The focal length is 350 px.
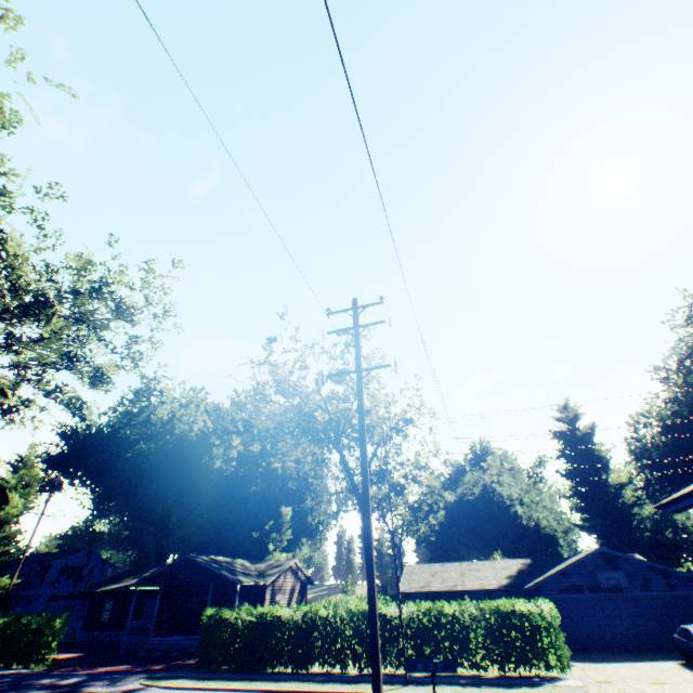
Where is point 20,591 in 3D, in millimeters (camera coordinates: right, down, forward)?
(-42222, 31719, 44812)

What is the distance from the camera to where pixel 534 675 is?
642 inches

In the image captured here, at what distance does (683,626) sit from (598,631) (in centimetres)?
655

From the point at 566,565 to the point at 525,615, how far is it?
9.92 m

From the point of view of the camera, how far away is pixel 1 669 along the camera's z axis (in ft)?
73.3

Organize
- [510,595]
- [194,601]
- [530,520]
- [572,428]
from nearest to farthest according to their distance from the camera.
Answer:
[510,595] → [194,601] → [572,428] → [530,520]

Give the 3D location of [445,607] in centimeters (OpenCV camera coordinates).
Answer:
(526, 1389, 1841)

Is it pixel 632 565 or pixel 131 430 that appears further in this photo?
pixel 131 430

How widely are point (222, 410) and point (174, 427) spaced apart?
11.9m

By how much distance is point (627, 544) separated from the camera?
37.0 metres

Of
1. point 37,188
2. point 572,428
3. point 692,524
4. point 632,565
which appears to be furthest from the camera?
point 692,524

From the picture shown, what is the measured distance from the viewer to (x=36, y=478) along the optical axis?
39156mm

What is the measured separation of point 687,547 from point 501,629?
224 feet

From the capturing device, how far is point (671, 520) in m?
62.5

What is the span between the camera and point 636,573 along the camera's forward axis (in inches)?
949

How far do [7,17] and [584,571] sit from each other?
130 ft

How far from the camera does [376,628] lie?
713 centimetres

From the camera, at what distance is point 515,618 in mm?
17250

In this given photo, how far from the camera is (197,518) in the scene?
58781 millimetres

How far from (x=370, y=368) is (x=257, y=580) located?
29187 mm

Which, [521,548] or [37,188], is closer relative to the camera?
[37,188]

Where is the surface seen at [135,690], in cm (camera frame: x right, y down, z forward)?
(-1003, 1637, 1650)

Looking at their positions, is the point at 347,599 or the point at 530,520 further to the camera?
the point at 530,520
